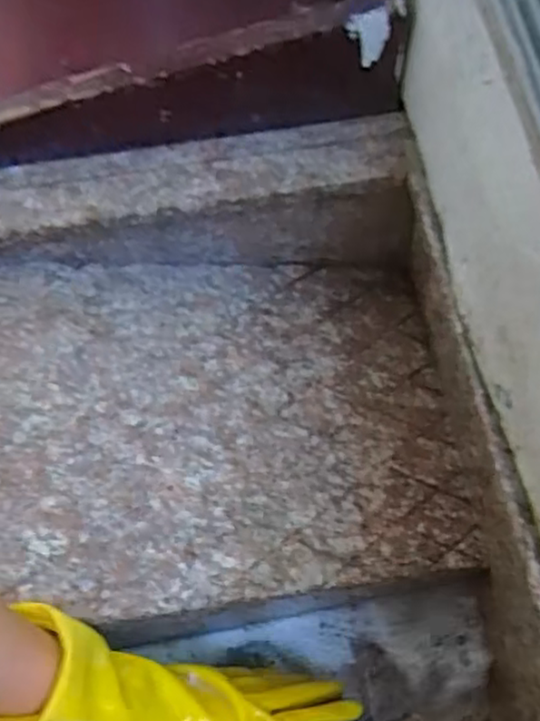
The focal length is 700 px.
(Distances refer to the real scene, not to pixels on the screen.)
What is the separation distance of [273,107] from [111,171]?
0.403 ft

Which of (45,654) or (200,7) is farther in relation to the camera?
(200,7)

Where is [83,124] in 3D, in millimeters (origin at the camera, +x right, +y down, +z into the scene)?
(-125, -154, 547)

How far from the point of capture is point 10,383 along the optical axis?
0.536 metres

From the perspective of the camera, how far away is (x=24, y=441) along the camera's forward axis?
20.17 inches

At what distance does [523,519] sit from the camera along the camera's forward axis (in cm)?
39.6

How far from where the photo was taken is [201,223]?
1.917 feet

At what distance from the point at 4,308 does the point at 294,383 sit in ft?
0.730

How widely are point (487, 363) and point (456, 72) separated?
0.167m

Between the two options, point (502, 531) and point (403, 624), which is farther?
point (403, 624)

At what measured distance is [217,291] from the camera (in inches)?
24.07

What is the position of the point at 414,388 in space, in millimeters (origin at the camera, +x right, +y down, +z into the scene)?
(121, 25, 585)

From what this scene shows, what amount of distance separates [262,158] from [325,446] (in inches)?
8.32

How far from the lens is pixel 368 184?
0.533 m

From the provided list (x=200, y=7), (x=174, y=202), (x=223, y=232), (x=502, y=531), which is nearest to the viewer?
(x=502, y=531)

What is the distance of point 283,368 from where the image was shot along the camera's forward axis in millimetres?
579

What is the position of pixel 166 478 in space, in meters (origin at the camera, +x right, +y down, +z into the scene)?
(-0.074, 0.088, 0.514)

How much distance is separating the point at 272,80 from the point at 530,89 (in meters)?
0.204

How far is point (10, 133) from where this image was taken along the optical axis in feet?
1.787

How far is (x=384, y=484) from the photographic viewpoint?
1.756 feet

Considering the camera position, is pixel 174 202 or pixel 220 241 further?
pixel 220 241

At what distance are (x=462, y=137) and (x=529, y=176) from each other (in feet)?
0.265

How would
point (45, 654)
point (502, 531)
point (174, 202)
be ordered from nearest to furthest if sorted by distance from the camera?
point (45, 654) < point (502, 531) < point (174, 202)
